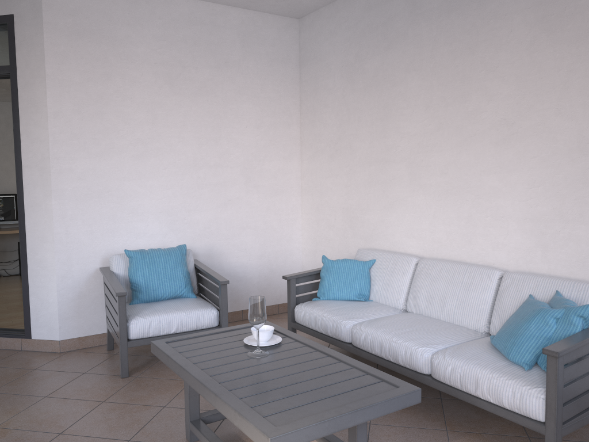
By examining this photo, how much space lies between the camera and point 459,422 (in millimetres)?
2760

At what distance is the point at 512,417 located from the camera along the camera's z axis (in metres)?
2.33

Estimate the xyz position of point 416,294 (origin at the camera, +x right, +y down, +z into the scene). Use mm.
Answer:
(836, 506, 3491)

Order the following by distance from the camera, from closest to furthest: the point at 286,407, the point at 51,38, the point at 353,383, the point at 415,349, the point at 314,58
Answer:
the point at 286,407, the point at 353,383, the point at 415,349, the point at 51,38, the point at 314,58

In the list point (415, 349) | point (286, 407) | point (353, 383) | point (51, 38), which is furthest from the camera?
point (51, 38)

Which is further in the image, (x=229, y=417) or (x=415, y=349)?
(x=415, y=349)

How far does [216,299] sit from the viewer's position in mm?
3951

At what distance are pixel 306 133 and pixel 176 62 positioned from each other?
1.39 metres

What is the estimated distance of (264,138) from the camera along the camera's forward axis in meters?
4.88

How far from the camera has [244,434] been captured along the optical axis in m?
2.66

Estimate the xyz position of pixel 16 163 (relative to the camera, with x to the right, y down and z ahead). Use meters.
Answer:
(-2.14, -0.45, 3.94)

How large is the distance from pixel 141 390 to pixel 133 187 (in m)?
1.71

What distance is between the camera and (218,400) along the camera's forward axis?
2005 millimetres

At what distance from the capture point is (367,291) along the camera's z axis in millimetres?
3829

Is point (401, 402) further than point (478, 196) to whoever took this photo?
No

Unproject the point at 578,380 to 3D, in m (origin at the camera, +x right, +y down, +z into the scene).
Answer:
(1.25, 0.70, 2.24)

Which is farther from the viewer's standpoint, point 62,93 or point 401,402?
point 62,93

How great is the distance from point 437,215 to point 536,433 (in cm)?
156

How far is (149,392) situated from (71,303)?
125 centimetres

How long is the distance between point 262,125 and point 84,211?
179 cm

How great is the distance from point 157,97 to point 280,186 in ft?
4.67

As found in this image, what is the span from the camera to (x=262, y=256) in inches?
195

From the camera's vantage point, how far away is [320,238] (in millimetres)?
4913
